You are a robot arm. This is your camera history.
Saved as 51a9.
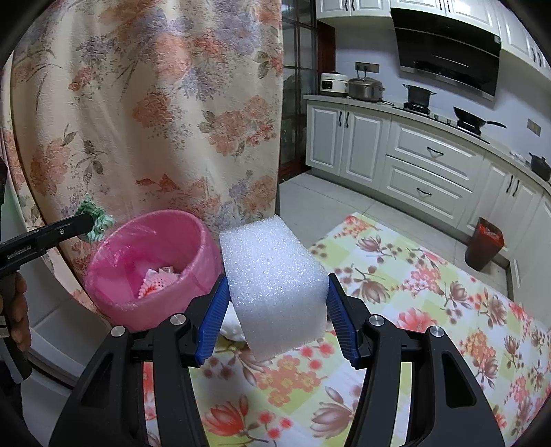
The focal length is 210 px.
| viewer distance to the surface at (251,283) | 0.109 m. |
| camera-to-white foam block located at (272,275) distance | 0.111 m. |
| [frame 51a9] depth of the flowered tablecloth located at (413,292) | 0.305 m. |
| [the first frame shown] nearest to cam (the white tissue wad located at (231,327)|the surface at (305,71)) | The white tissue wad located at (231,327). |
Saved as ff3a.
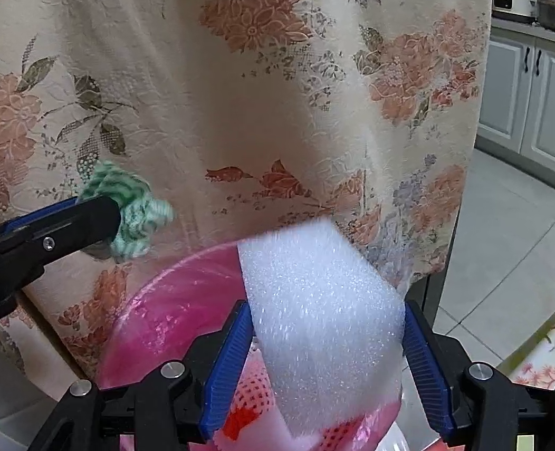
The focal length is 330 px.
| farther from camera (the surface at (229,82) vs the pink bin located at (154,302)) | The pink bin located at (154,302). |
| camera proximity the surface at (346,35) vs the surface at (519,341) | The surface at (346,35). |
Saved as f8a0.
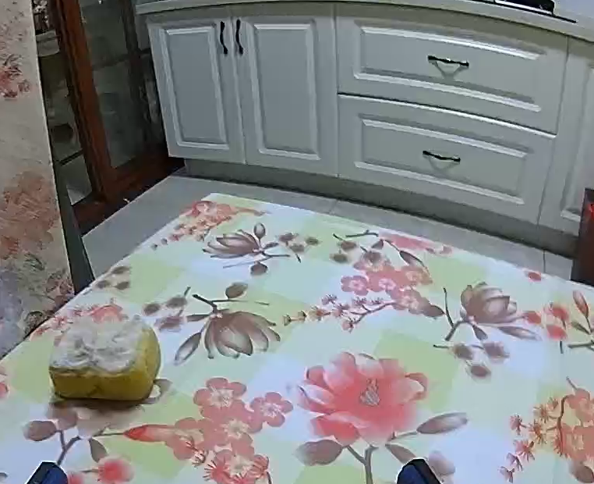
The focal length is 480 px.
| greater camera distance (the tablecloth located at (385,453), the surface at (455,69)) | The surface at (455,69). |
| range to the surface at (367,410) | 0.268 m. |
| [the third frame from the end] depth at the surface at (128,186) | 0.351 m. |
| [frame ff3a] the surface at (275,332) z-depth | 0.103 m. |
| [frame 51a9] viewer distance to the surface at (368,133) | 1.404 m. |
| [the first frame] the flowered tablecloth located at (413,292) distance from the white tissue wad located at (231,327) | 0.305 m. |
